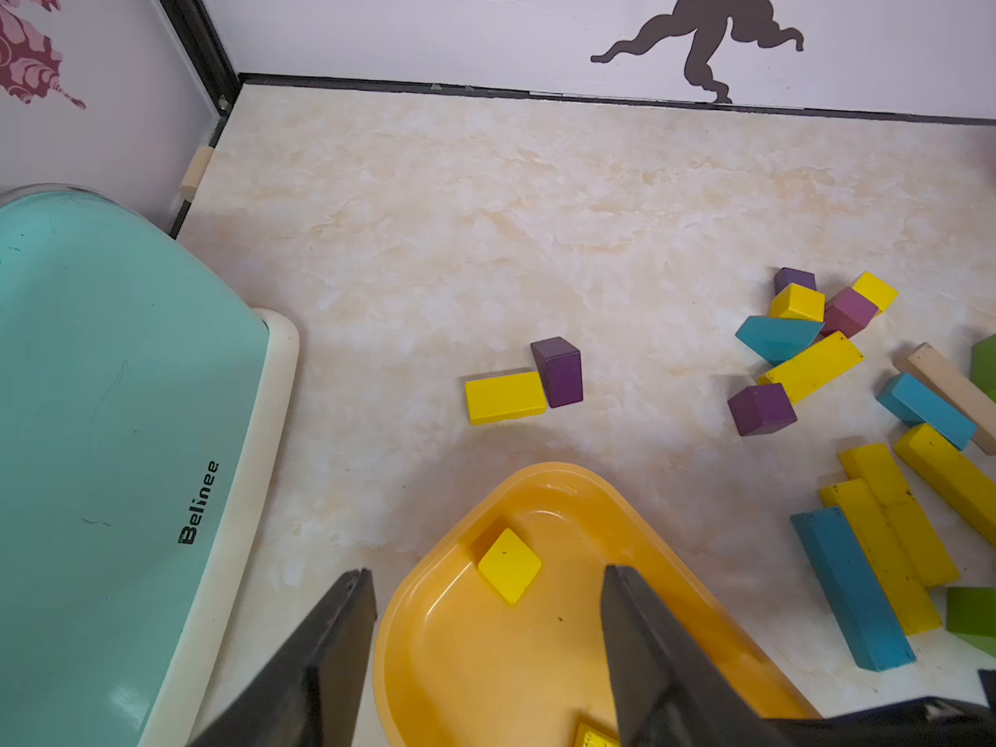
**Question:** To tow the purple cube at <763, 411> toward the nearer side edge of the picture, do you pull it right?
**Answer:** yes

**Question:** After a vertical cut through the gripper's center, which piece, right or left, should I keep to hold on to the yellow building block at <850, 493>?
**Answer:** right

